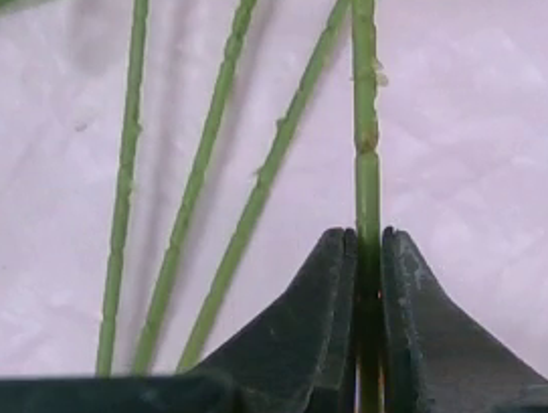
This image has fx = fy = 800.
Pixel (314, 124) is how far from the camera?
27.7 centimeters.
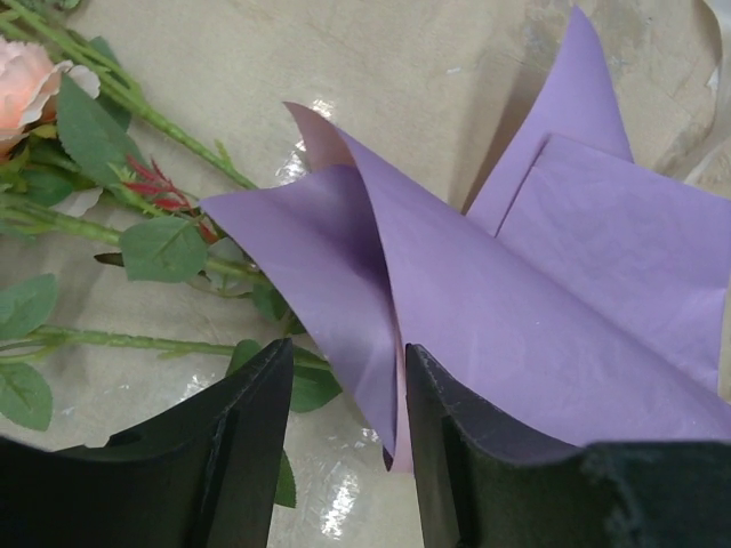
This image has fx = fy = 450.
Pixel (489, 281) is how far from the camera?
19.0 centimeters.
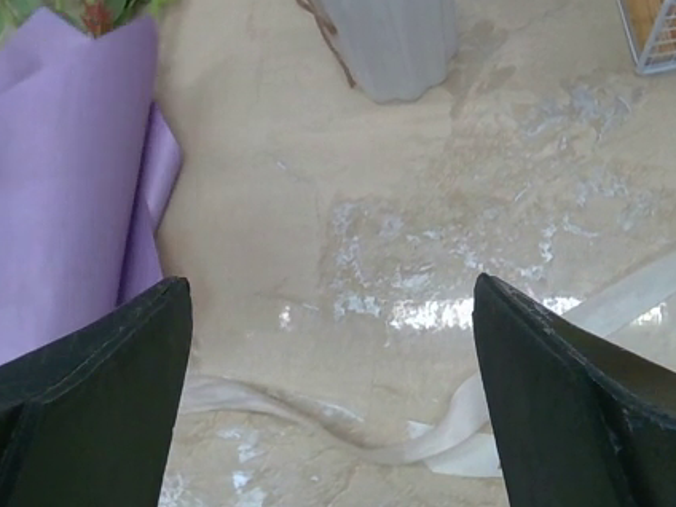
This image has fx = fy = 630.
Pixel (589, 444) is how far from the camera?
8.3 centimeters.
